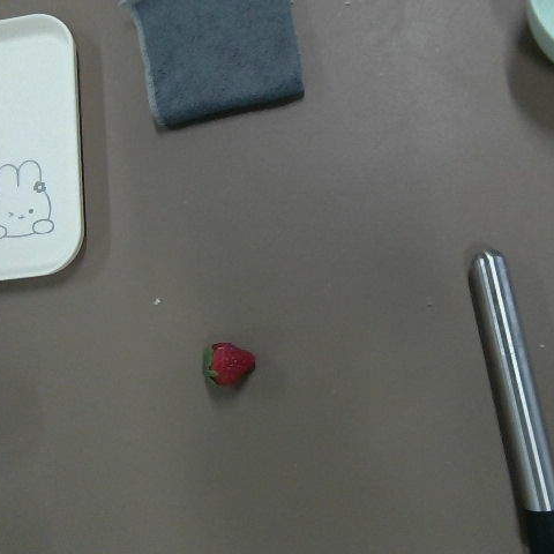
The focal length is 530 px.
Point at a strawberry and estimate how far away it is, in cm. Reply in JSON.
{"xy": [226, 362], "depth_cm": 37.0}
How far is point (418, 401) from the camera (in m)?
0.377
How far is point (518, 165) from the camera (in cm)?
39.1
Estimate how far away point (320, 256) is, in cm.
40.0
